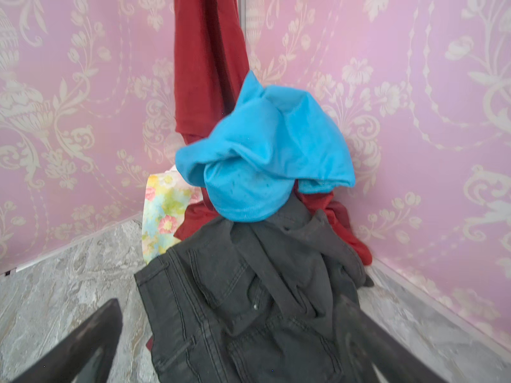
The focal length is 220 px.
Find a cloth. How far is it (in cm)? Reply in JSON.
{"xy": [237, 296], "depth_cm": 33.3}
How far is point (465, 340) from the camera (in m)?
0.322
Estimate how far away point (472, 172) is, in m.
0.291
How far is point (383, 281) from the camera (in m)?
0.398
